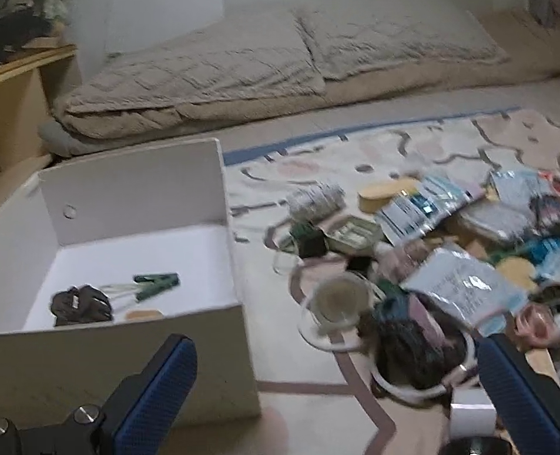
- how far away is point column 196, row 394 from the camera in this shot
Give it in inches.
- It's 8.3 inches away.
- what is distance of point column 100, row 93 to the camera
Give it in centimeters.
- I'd estimate 82.7 centimeters.
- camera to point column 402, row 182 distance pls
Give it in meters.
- Roughly 0.455 meters from the viewpoint.
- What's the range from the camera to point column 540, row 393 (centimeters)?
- It's about 6.2 centimeters away.
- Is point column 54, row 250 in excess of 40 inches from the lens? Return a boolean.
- false
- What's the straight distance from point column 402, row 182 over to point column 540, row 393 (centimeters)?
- Looks like 41.8 centimeters.
